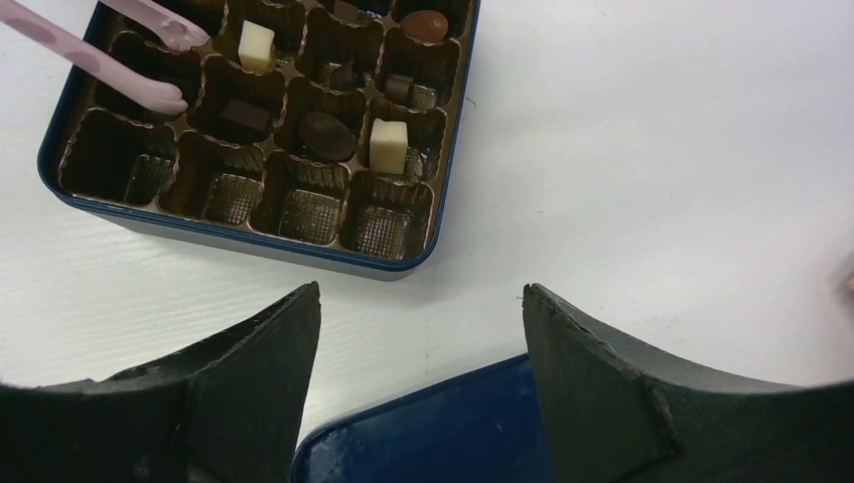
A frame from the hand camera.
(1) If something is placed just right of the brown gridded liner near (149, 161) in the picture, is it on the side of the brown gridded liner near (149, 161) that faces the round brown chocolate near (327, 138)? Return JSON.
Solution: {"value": "yes"}
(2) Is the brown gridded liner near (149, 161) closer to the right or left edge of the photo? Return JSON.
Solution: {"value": "left"}
